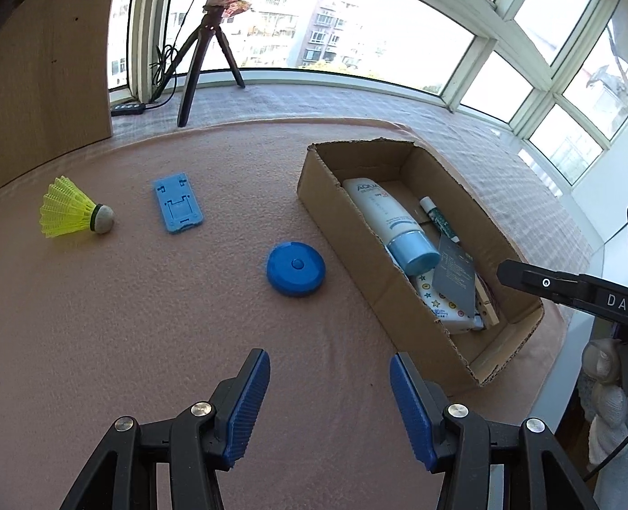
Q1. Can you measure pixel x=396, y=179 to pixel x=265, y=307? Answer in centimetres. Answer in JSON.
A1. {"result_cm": 25.8}

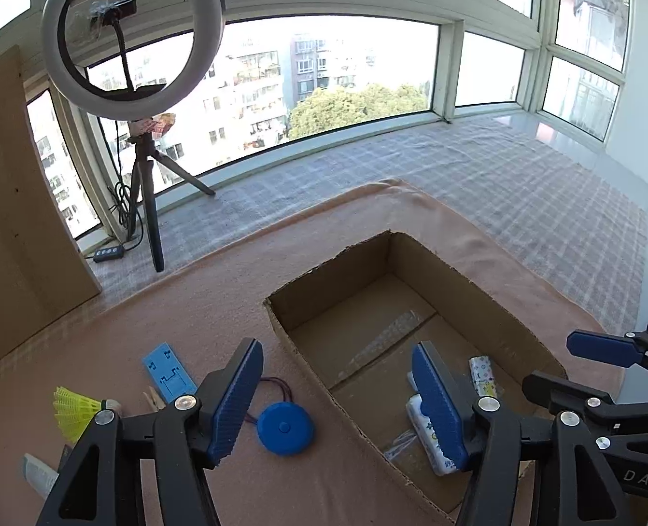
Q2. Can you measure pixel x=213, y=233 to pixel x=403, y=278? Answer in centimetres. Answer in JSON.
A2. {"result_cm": 29.4}

